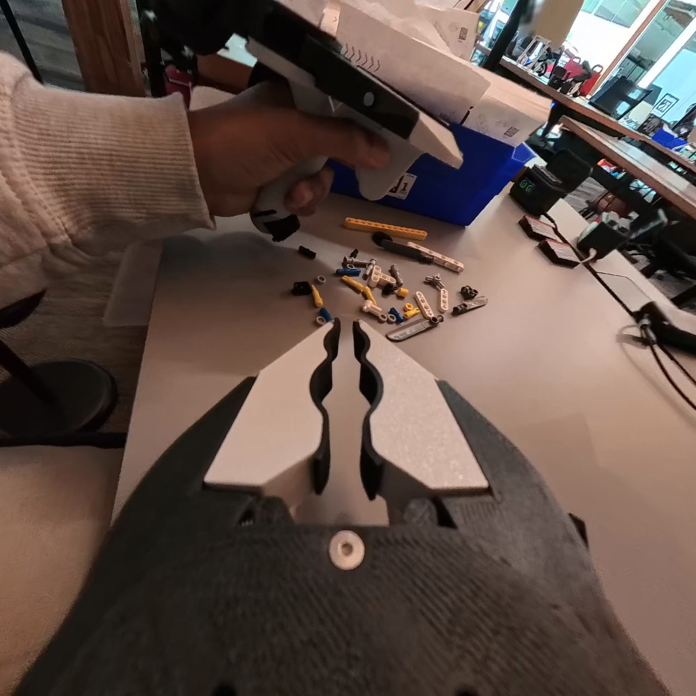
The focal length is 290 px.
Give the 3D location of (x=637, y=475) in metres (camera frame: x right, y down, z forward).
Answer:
(0.238, 0.105, 0.241)

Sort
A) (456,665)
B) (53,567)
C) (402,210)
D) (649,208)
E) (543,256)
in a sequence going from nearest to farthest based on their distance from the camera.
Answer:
(456,665)
(53,567)
(402,210)
(543,256)
(649,208)

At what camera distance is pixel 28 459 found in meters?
0.18

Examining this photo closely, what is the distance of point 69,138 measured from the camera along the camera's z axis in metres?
0.14

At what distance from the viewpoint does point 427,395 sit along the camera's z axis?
8.8 cm

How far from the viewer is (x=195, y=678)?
1.48 inches

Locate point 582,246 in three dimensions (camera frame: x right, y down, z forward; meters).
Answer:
(0.409, -0.177, 0.509)

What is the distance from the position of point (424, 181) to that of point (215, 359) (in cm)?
31.1

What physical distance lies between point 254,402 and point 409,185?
1.139ft

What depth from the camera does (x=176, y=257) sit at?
0.21 meters

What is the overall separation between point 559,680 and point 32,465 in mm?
261

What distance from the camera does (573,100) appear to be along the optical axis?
1693 millimetres

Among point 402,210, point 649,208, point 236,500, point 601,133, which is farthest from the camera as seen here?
point 601,133

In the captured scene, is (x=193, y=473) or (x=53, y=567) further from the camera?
(x=53, y=567)

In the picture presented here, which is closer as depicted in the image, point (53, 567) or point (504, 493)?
point (504, 493)

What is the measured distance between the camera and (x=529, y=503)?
6.1 cm

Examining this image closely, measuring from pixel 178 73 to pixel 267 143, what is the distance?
0.53 metres

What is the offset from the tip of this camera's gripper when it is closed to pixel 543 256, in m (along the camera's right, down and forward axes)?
(0.297, -0.124, 0.289)

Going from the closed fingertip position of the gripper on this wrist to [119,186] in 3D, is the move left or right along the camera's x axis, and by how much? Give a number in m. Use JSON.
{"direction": "left", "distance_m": 0.116}

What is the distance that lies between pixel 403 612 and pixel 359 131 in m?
0.21

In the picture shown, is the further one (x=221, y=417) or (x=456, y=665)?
(x=221, y=417)

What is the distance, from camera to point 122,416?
763 millimetres

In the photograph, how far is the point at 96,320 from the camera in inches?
34.74

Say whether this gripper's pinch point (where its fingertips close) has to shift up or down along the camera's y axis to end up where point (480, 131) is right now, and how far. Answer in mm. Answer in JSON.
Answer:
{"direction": "up", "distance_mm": 211}

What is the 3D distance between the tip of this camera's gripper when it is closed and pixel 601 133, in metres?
2.64

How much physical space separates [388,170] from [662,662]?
335mm

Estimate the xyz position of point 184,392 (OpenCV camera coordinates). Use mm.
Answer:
(-91, 24, 162)
